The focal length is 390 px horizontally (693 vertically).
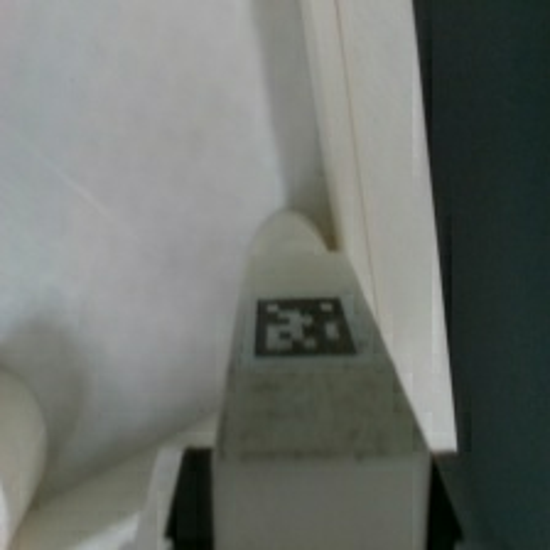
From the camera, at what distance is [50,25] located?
0.127 m

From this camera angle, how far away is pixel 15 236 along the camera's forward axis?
5.38 inches

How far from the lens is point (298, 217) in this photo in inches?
5.35

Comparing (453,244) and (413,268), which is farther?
(453,244)

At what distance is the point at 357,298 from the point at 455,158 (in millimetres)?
73

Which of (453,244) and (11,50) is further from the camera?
(453,244)

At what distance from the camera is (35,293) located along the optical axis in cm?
14.0

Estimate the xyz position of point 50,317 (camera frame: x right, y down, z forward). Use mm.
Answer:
(-83, 10, 142)

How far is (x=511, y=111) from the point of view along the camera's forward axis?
5.67 inches

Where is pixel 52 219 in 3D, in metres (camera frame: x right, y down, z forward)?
(-0.079, -0.010, 0.136)

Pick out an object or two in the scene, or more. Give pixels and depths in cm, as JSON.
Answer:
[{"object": "tagged block", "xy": [308, 344], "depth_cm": 7.9}]

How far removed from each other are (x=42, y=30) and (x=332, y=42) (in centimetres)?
9.4

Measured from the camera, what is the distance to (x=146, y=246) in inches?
5.50

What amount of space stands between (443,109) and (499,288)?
4.8 cm

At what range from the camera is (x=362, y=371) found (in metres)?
0.073

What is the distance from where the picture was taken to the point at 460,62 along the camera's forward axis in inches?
5.50

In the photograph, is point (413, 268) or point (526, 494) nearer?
point (413, 268)

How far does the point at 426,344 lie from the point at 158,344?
0.095 meters
